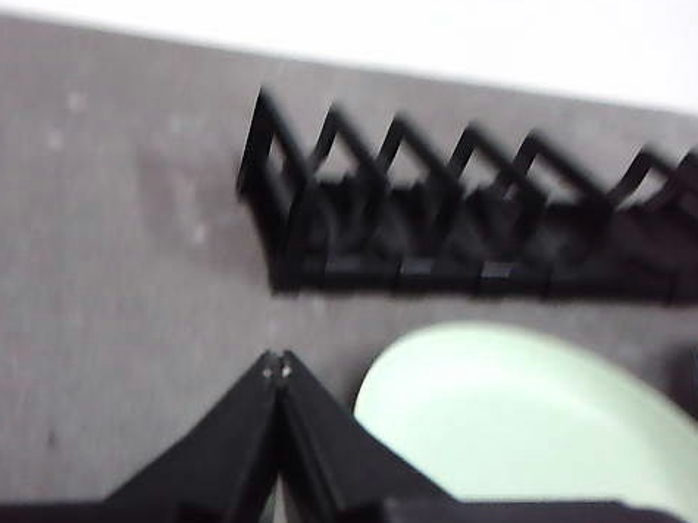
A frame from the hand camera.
<question>Which border of the image, right or left, is farther from the green plate @ <531, 422>?</question>
<answer>Left.</answer>
<question>Would a gripper starting at the right edge of the image have less or more risk of hitting the green plate @ <531, 422> than one at the left edge?</question>
<answer>More.</answer>
